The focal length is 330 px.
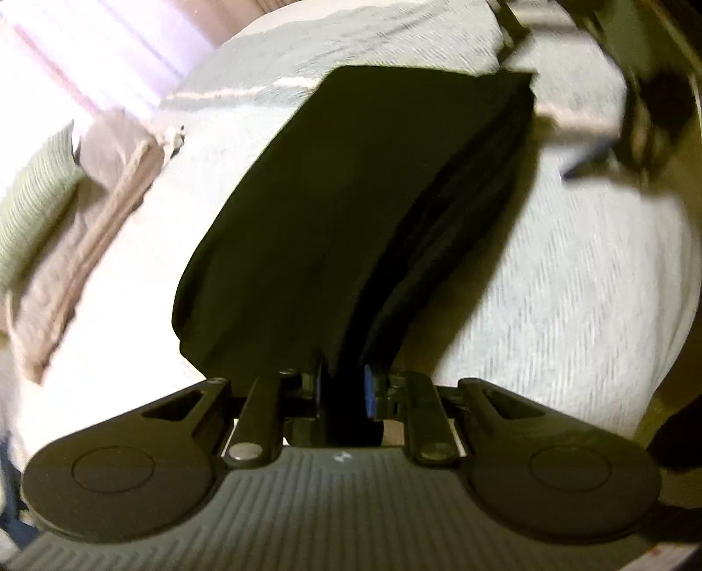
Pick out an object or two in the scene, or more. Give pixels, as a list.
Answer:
- black pants (351, 211)

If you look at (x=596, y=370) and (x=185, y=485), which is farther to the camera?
(x=596, y=370)

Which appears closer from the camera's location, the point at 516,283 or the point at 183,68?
the point at 516,283

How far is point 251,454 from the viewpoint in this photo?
61mm

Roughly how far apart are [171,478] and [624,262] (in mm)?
268

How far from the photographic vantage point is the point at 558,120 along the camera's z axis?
0.235 meters

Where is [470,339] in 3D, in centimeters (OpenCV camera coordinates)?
(7.7, 3.1, 20.3)

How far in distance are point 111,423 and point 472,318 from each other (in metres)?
0.205

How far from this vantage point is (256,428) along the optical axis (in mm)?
71

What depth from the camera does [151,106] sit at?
126.3cm

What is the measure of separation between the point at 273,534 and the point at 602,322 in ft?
0.713

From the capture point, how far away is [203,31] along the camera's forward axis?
4.075ft

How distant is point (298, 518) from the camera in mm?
46

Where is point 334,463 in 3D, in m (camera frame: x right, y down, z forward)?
(-0.004, 0.035, 0.061)

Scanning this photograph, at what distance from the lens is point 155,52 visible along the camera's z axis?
44.10 inches

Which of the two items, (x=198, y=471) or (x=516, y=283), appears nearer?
(x=198, y=471)

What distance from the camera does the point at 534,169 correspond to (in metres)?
0.228
